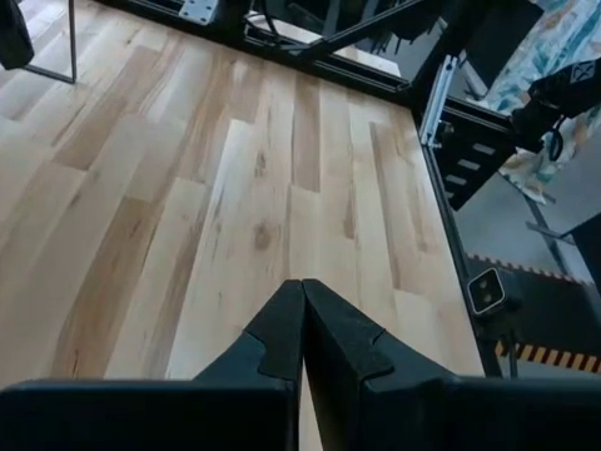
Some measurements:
For the point at x=471, y=287 versus the point at x=371, y=93, the deeper object is the point at x=371, y=93.
The distance from the camera to the point at x=197, y=251 comes out to 15.8 in.
Along the camera's viewing axis, the point at x=541, y=69 is 107.8 in out.
Of the point at x=130, y=206 and the point at x=77, y=88, the shallower in depth is the point at x=130, y=206.
As the crow flies, the point at x=212, y=168 to the point at x=371, y=93 is 15.7 in.
From the viewpoint of this photo, the point at x=212, y=168 is 19.1 in away.
